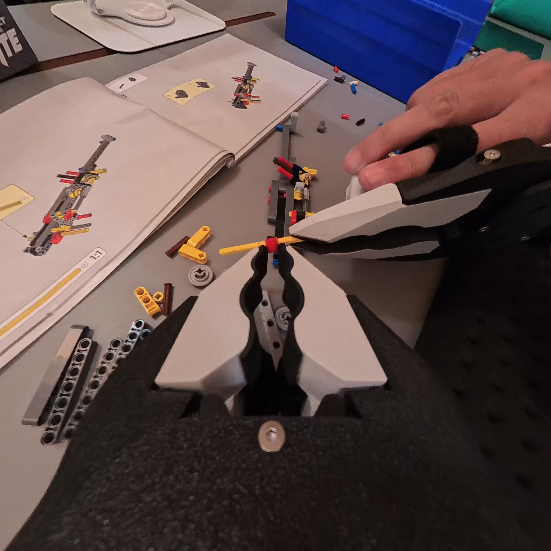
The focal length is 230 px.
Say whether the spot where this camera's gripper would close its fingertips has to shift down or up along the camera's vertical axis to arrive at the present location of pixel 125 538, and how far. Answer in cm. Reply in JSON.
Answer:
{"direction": "down", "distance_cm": 5.7}

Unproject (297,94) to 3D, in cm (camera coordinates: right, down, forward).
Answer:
(3.2, -26.4, 33.8)

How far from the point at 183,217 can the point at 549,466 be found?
0.309 meters

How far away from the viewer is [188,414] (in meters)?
0.058

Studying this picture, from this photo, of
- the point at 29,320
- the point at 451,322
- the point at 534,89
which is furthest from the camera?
the point at 451,322

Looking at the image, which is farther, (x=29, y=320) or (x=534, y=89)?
(x=29, y=320)

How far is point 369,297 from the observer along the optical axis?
0.200m

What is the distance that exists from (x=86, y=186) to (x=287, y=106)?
10.47 inches

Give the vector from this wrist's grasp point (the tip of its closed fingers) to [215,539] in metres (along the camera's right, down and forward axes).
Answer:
(-0.010, 0.057, -0.115)

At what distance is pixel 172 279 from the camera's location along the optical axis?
181 mm

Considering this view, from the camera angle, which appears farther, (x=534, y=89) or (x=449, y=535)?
(x=534, y=89)

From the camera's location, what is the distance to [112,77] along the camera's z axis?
0.292 meters

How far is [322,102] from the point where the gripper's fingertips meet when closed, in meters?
0.320

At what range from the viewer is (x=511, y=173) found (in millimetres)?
102

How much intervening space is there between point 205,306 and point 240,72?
1.322 ft

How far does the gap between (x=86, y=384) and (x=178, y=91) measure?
1.096ft

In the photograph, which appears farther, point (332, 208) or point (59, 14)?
point (59, 14)

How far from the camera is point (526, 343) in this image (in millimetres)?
179

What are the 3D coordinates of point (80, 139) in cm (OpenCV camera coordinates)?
(-18.8, -13.1, 22.3)

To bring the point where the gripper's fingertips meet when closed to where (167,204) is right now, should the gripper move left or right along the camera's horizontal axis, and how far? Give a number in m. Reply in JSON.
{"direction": "left", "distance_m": 0.094}

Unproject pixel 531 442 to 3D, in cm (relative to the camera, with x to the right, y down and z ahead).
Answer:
(16.1, 10.4, 14.5)

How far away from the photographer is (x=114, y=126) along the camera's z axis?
0.235m

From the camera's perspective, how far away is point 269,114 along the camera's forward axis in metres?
0.302

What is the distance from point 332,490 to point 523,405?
0.198 metres

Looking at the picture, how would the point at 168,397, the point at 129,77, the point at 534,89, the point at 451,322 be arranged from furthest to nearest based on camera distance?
the point at 129,77 → the point at 451,322 → the point at 534,89 → the point at 168,397

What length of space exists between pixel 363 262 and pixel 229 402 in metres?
0.183

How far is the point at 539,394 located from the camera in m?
0.161
